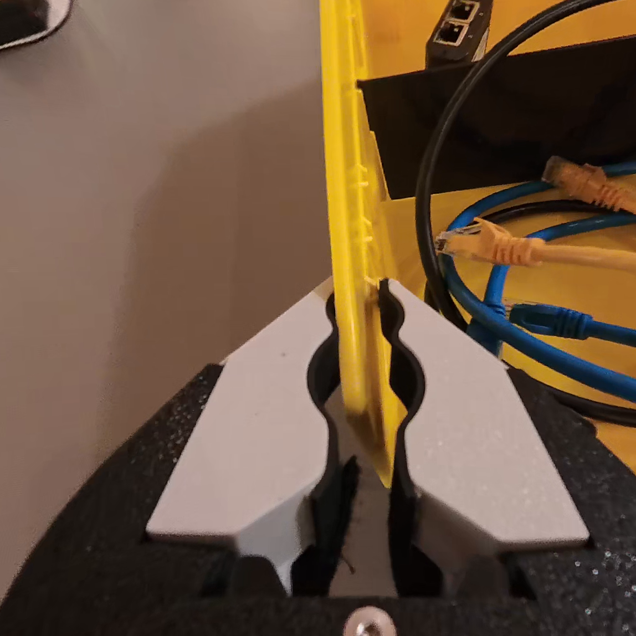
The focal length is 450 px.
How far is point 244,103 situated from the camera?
310 mm

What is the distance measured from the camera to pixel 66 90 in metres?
0.36

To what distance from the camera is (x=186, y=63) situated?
0.34 metres

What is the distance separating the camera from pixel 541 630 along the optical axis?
0.154ft

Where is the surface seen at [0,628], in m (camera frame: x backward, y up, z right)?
(-0.057, -0.037, -0.037)

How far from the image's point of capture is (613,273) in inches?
7.77

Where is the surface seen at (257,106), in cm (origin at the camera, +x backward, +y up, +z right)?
(-30.6, 14.0, -3.7)

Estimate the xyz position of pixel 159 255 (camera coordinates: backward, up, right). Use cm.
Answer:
(-27.5, 3.6, -9.0)

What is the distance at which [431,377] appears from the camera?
0.297 feet

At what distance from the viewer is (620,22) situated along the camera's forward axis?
251mm

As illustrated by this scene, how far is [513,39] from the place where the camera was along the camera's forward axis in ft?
0.52

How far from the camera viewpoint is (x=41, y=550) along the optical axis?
6.5 cm
